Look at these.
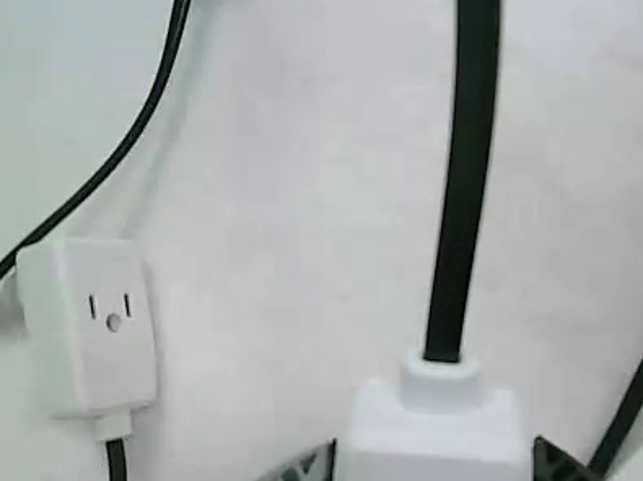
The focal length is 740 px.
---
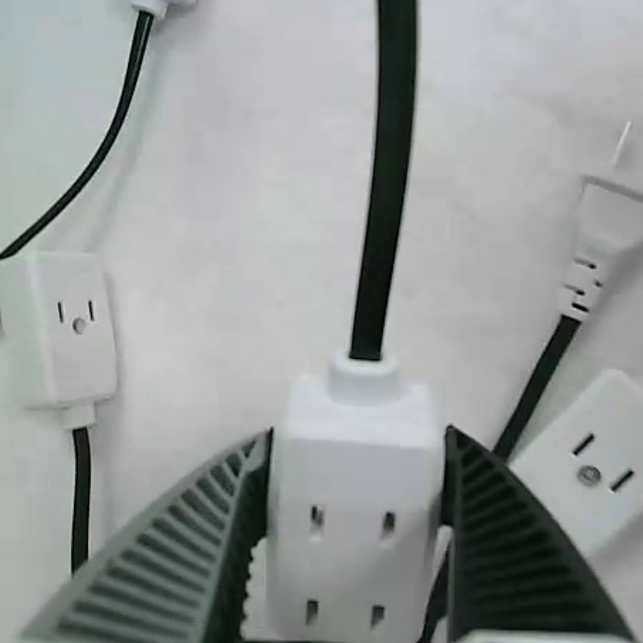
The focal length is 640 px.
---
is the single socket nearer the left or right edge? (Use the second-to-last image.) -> left
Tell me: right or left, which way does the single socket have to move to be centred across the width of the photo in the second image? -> right
